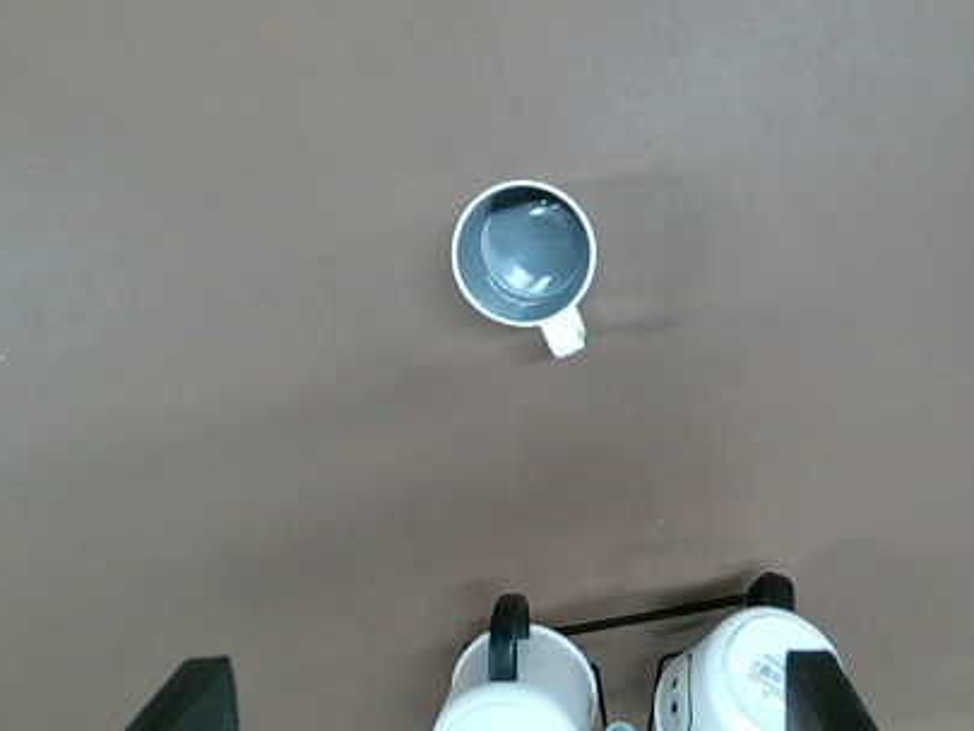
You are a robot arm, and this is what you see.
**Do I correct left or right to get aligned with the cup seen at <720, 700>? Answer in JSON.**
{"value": "right"}

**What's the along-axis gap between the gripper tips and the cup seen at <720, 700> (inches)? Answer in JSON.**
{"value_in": 12.7}

